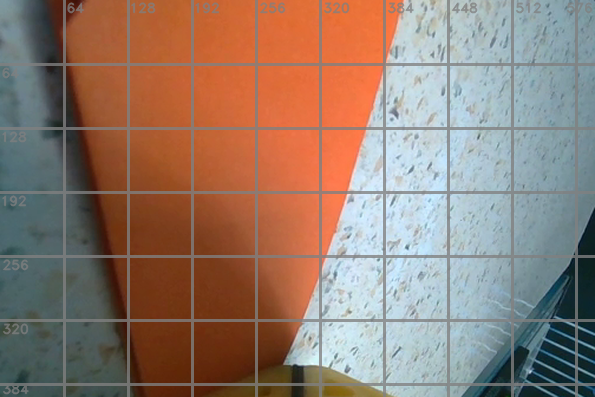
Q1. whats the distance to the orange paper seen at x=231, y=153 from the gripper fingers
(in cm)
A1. 5.6cm

